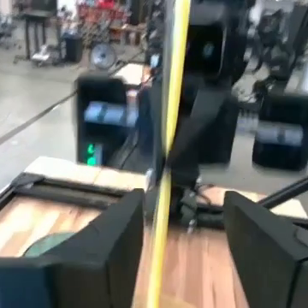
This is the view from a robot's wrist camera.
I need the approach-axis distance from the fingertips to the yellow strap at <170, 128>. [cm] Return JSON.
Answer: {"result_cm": 8}
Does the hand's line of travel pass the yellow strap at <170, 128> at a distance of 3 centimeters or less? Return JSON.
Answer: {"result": true}
